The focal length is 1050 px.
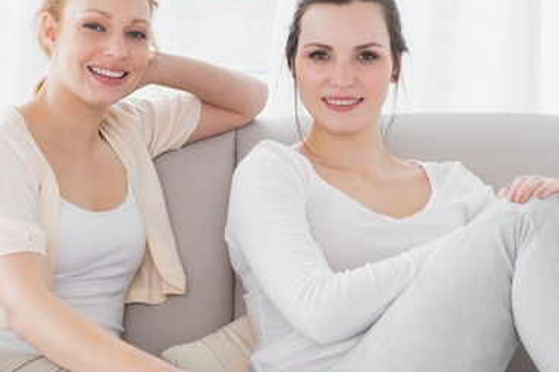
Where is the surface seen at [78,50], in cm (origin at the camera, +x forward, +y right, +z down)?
(180, -34, -23)

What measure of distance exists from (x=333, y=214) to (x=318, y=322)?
0.93ft

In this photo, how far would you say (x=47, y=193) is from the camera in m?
1.73

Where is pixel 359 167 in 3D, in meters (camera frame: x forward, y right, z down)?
(1.94, 0.15, -0.03)

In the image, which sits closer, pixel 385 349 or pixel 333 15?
pixel 385 349

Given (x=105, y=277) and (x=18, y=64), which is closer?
(x=105, y=277)

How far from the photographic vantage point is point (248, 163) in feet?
6.02

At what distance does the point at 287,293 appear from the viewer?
5.37 ft

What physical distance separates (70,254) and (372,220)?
523mm

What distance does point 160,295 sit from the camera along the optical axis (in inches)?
76.3

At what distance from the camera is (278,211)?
1735 mm

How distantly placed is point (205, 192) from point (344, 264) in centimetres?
35

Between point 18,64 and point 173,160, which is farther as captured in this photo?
point 18,64

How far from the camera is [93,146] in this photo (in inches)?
74.5

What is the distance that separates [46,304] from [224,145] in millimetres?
622

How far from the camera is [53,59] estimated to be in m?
1.86

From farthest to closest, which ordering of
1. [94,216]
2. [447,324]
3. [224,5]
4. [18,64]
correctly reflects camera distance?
[224,5], [18,64], [94,216], [447,324]

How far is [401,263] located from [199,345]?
434 millimetres

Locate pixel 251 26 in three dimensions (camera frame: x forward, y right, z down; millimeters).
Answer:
(3170, -84, -479)

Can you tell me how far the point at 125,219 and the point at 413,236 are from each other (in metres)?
0.51

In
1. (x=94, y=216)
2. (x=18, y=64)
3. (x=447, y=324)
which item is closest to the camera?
(x=447, y=324)

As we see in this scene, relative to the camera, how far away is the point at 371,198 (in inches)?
74.7

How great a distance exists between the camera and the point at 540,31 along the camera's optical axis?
277cm
